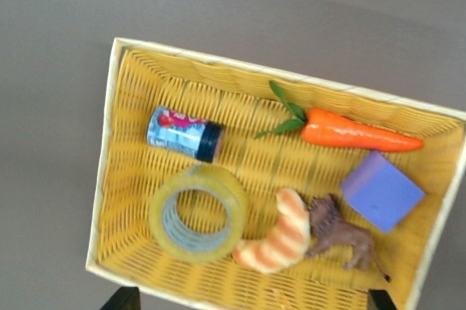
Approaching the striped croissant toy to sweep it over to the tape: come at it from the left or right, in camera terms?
right

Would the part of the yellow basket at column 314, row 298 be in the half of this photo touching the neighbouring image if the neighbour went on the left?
no

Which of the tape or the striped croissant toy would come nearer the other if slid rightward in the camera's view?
the tape

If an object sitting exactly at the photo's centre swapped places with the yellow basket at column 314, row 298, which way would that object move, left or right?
right

